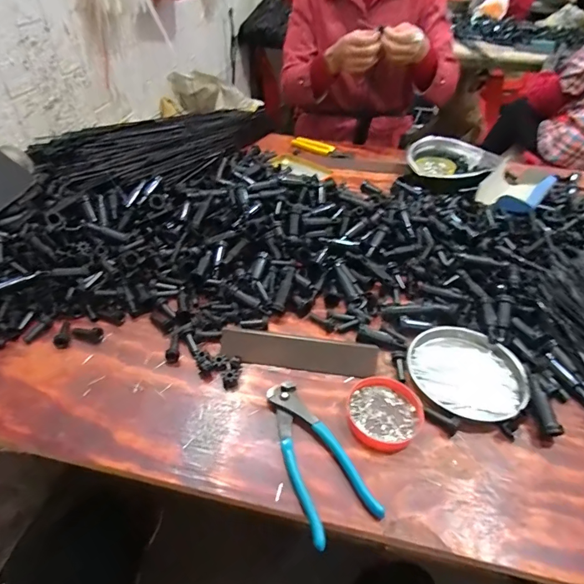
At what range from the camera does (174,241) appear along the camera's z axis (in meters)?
0.651

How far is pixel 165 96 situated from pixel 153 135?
580mm

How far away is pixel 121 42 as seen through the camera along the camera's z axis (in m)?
0.990

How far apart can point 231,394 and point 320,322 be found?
0.158 meters

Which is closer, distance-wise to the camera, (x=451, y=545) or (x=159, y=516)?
(x=451, y=545)

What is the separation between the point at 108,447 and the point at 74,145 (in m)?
0.657

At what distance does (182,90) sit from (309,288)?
1.160 metres

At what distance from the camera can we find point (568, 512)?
1.268ft

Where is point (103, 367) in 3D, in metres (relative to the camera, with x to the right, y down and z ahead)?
(-0.227, 0.091, 0.481)

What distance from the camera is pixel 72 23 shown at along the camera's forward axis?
86.7cm

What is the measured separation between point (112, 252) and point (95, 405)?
0.854ft

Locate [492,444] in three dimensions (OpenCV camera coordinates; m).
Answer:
(0.215, 0.164, 0.435)

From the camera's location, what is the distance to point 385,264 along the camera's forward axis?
2.087 feet

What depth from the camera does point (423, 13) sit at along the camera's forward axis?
3.539 ft

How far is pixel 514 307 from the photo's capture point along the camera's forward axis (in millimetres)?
549

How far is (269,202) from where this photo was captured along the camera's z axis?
2.274 ft

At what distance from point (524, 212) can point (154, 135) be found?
30.17 inches

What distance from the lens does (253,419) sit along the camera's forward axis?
44.2 cm

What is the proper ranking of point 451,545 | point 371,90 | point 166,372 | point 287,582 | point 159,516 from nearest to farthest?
1. point 451,545
2. point 166,372
3. point 287,582
4. point 159,516
5. point 371,90

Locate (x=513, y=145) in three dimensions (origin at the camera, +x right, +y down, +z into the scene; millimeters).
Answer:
(1142, -757, 2080)

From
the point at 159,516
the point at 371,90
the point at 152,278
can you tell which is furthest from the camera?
the point at 371,90

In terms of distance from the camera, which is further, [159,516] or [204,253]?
[159,516]

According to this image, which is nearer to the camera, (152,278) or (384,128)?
(152,278)
